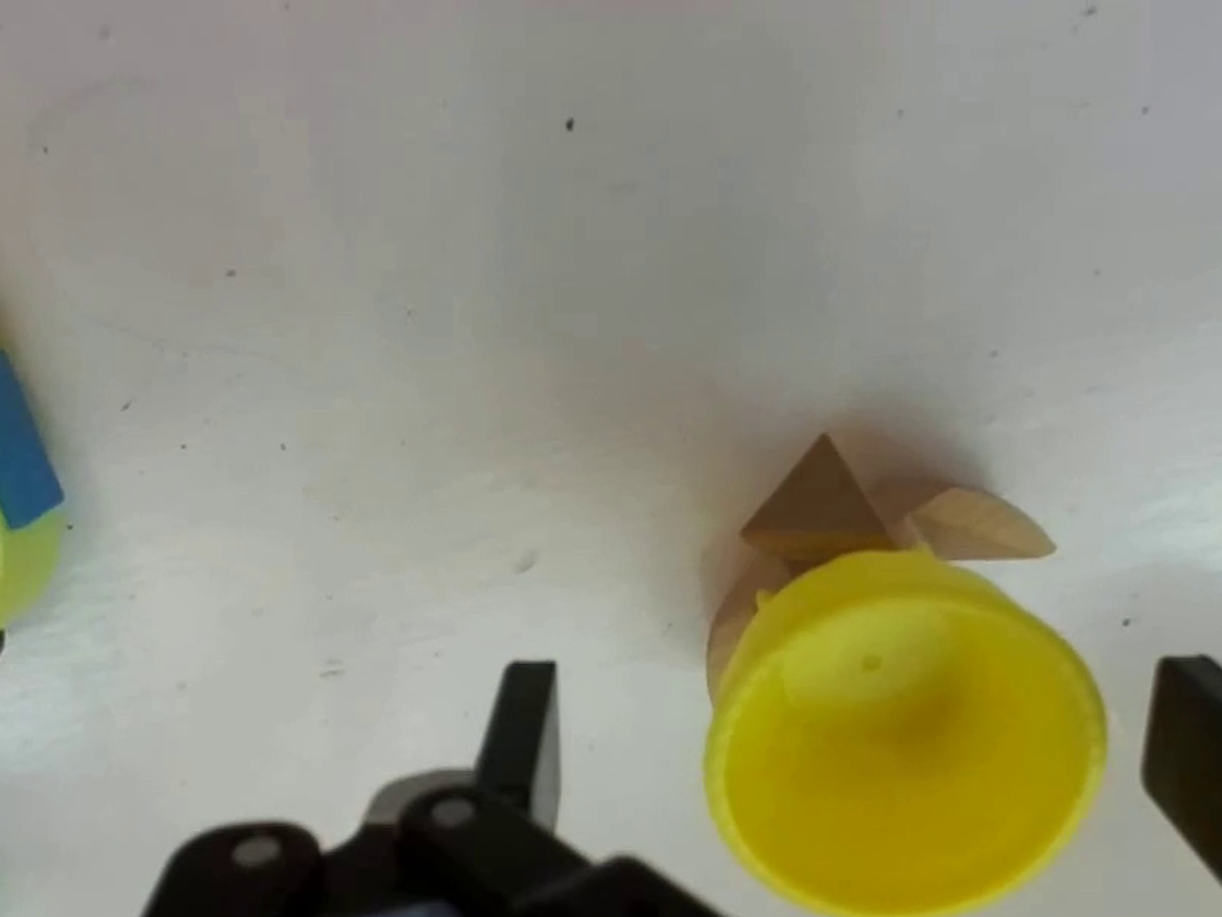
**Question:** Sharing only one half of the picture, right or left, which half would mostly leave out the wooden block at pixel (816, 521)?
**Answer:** Left.

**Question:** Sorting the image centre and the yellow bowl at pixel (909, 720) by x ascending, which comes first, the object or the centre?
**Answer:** The centre.

